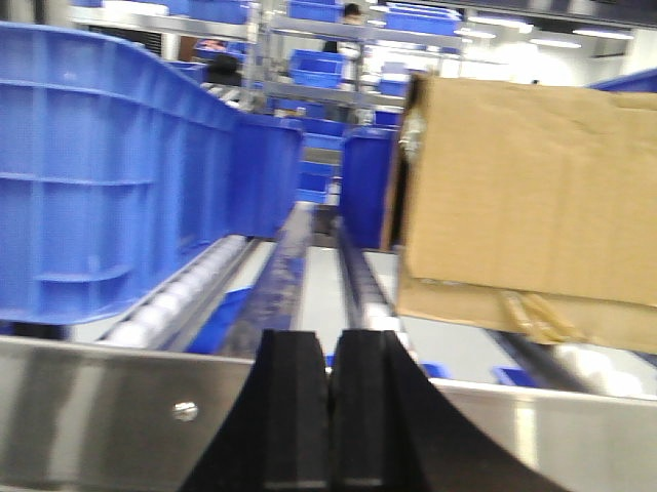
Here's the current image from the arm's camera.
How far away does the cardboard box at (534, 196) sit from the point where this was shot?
It's 40.2 centimeters away.

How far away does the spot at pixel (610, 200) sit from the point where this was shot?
It's 39.6 centimeters away.

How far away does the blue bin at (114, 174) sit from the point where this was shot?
It's 31.8 centimeters away.

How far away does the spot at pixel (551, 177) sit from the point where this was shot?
It's 39.9 centimeters away.

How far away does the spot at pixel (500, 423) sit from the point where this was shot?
It's 24.7 centimeters away.

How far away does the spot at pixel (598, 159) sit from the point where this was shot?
It's 39.5 centimeters away.

